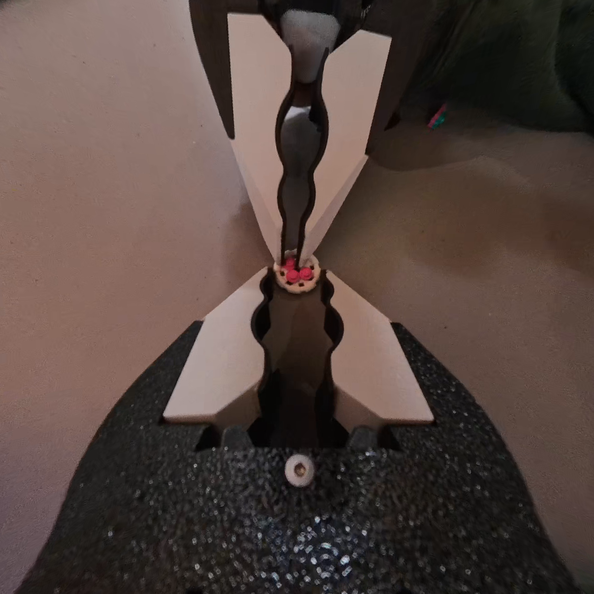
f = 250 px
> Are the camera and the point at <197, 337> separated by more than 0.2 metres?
no
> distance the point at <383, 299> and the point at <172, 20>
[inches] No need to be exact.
It's about 12 inches.
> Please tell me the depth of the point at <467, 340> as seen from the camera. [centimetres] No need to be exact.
Around 15 centimetres.
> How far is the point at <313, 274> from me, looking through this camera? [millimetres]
Its depth is about 148 millimetres.
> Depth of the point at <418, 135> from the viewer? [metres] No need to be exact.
Somewhere near 0.20 metres.
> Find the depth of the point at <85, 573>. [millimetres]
38 millimetres or so.
